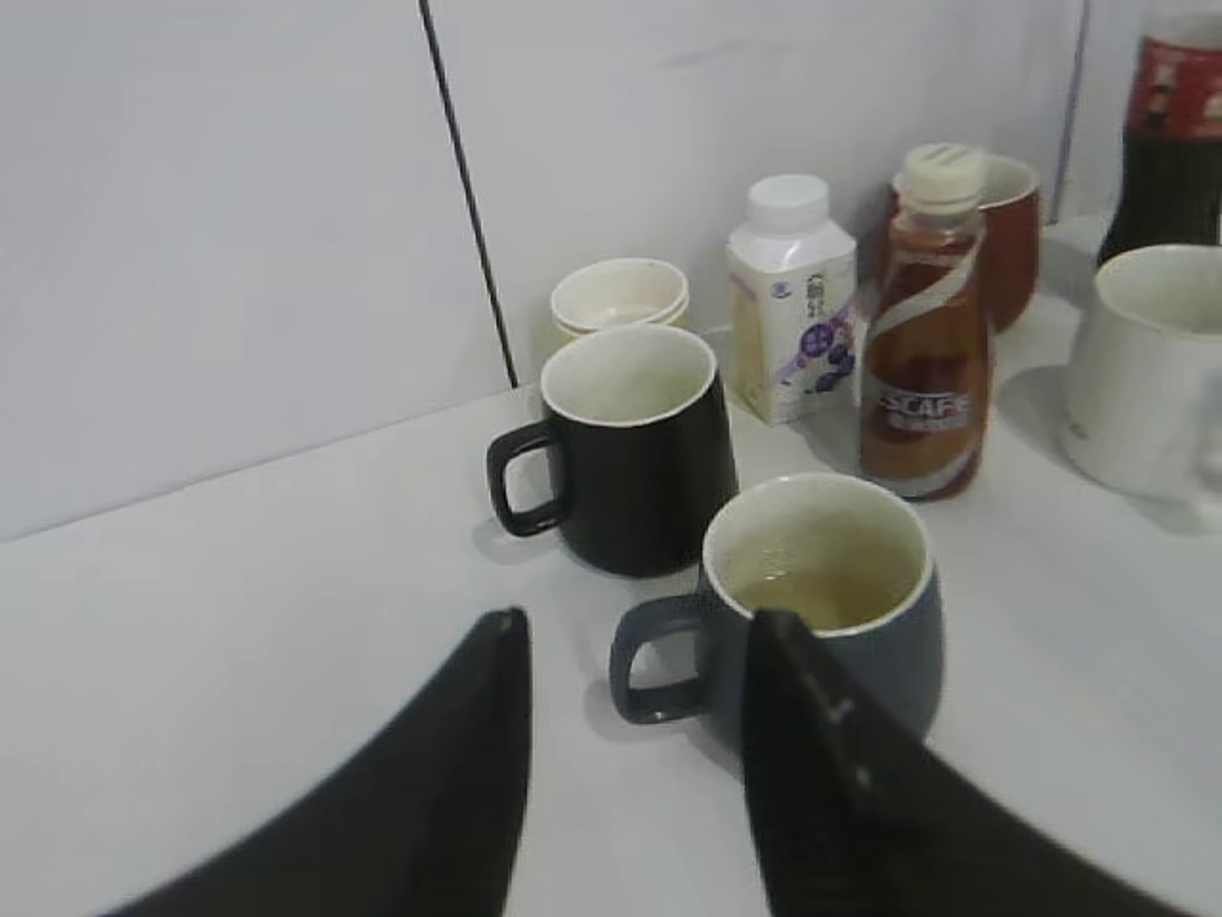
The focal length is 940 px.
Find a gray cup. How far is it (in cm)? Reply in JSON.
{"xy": [833, 545], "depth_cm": 36.1}
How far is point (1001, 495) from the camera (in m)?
0.447
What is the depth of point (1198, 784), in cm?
32.1
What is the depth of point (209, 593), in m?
0.462
